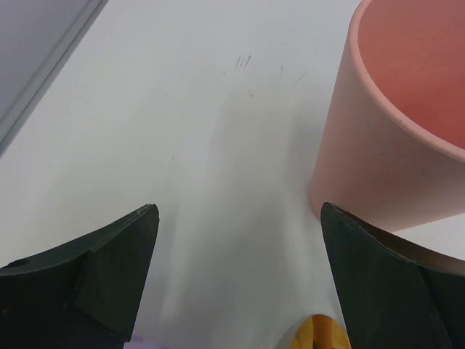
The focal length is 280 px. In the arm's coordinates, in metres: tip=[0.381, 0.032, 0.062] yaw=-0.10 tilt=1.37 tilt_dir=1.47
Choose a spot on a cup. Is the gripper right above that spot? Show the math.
Cup: at (392, 131)
Going straight down, the gripper lands at: (238, 238)
Gap right in the image ≈ 0.047 m
Gap up in the image ≈ -0.002 m
Image right, in the arm's axes = (cos(yaw), sin(yaw)) = (cos(-0.10), sin(-0.10)) = (0.995, -0.100)
Image up, in the arm's axes = (-sin(yaw), cos(yaw)) = (0.100, 0.995)
Move = gap right × image right + gap up × image up = 0.047 × (0.995, -0.100) + (-0.002) × (0.100, 0.995) = (0.047, -0.007) m
Target = tip + move = (0.381, 0.032) + (0.047, -0.007) = (0.428, 0.025) m
Distance to move = √(0.047² + (-0.007)²) = 0.048 m
Lined up (within 0.02 m)? 0.048 ≥ 0.02, so no
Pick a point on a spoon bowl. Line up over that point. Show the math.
Spoon bowl: at (323, 336)
Going straight down, the gripper lands at: (238, 238)
Gap right in the image ≈ 0.049 m
Gap up in the image ≈ -0.058 m
Image right, in the arm's axes = (cos(yaw), sin(yaw)) = (cos(-0.10), sin(-0.10)) = (0.995, -0.100)
Image up, in the arm's axes = (-sin(yaw), cos(yaw)) = (0.100, 0.995)
Move = gap right × image right + gap up × image up = 0.049 × (0.995, -0.100) + (-0.058) × (0.100, 0.995) = (0.043, -0.063) m
Target = tip + move = (0.381, 0.032) + (0.043, -0.063) = (0.424, -0.031) m
Distance to move = √(0.043² + (-0.063)²) = 0.076 m
Lined up before moving (within 0.02 m)? 0.076 ≥ 0.02, so no
